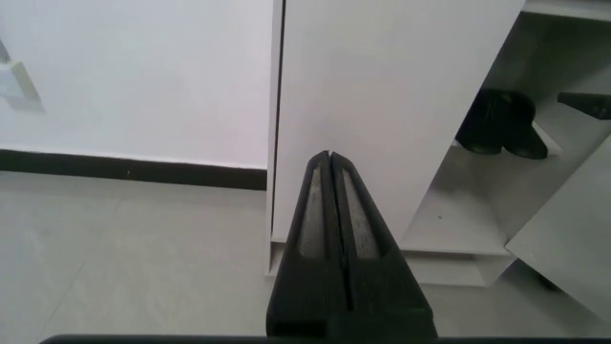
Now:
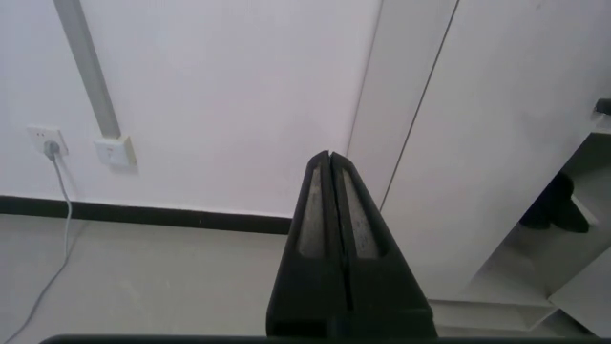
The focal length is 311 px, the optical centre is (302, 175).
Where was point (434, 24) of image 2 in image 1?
out of view
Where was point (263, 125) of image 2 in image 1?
[173, 47]
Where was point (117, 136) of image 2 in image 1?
[5, 60]
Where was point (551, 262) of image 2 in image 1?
[511, 204]
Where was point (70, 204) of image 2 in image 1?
out of view
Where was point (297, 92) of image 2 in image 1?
[204, 1]
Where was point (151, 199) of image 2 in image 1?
[66, 144]
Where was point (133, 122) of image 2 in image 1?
[21, 44]
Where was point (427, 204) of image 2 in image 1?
[327, 102]
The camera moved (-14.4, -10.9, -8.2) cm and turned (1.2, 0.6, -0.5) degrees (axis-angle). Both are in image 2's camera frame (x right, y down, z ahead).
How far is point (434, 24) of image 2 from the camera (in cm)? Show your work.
Same point in image 1: out of view, so can't triangulate
Depth by eye ~ 28.0 cm
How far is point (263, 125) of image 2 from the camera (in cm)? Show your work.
Same point in image 1: (173, 47)
Lens distortion: small
Without the rotation = (173, 47) rotated by (-1.2, -0.6, 0.5) degrees = (171, 53)
Disparity in x = 171 - 263 = -92 px
Pixels from centre = 171 - 302 = -131 px
Depth = (focal length * move right - pixels from centre * move ahead) / disparity = (311 * (-14.4) - (-131) * (-8.2)) / (-92) = (-4478.4 - 1074.2) / (-92) = -5552.6 / (-92) = 60.4 cm
